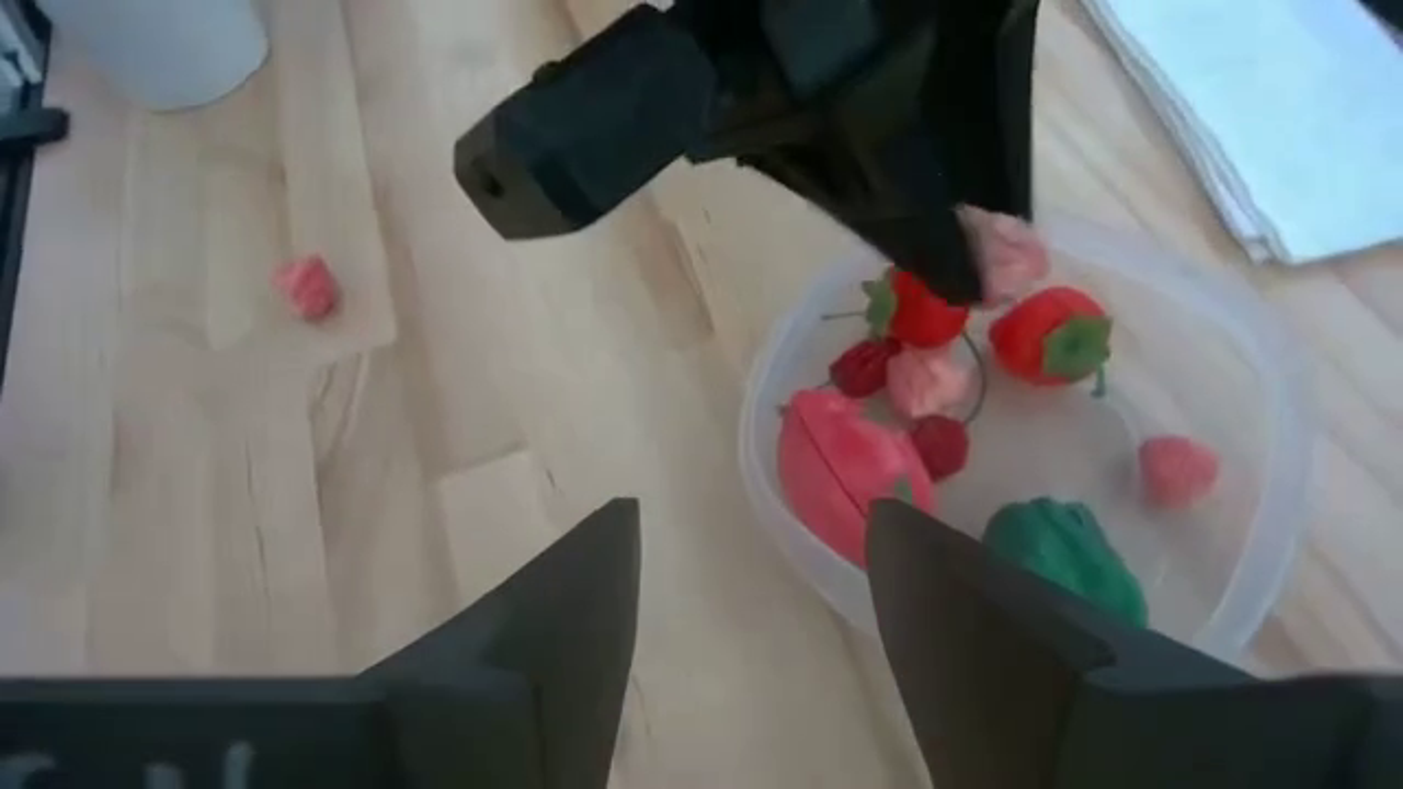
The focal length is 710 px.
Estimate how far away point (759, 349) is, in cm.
31.1
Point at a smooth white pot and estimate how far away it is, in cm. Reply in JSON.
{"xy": [178, 51], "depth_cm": 40.2}
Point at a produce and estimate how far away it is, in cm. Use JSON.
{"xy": [1044, 535], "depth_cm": 22.0}
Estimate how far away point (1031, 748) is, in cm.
6.4
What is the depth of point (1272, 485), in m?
0.259
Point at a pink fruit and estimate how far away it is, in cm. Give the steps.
Pixel: (1176, 459)
Edges: (1178, 437), (1178, 507)
Apparent span = 507 - 437 = 70 px
Physical span ≈ 2.5 cm
Depth = focal length · physical span / apparent span = 710 · 2.5 / 70 = 25.4 cm
